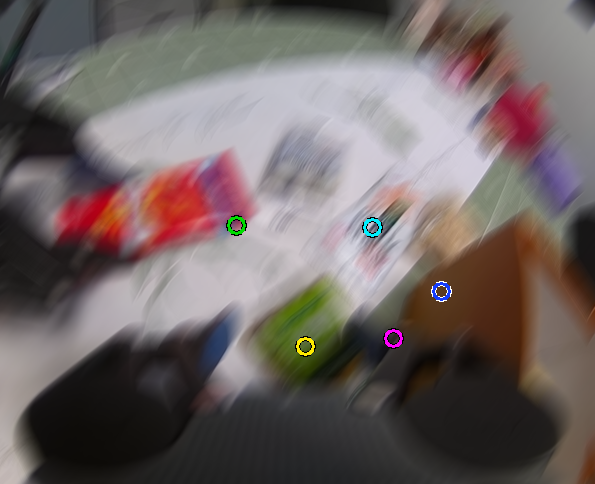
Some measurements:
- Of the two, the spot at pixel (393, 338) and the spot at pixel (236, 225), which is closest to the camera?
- The nearer one is the spot at pixel (393, 338).
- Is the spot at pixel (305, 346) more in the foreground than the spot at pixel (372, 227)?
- yes
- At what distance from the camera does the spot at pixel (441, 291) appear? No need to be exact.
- Somewhere near 171 millimeters.
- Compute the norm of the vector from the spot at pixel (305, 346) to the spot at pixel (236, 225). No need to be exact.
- It's about 96 millimeters.
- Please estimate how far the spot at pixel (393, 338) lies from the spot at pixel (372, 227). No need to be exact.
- It comes to 139 millimeters.
